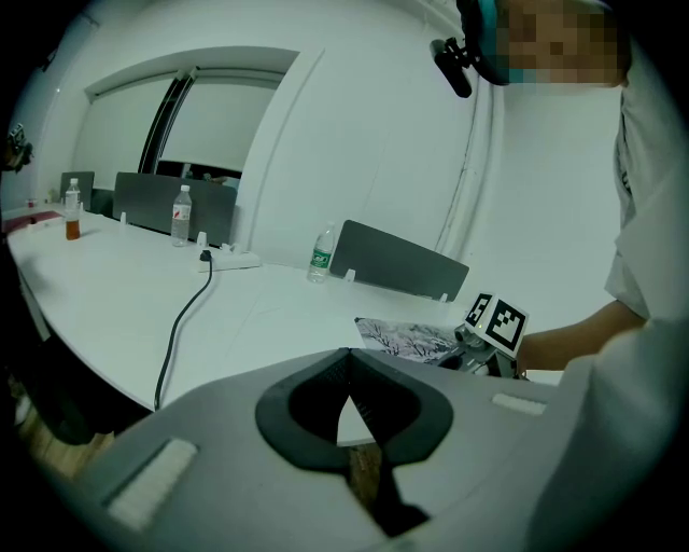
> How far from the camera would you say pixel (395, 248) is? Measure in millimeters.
about 704 mm
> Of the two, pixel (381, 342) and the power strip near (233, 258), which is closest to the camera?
pixel (381, 342)
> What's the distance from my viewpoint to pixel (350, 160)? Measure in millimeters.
about 648 mm
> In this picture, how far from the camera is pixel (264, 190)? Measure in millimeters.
about 610 mm
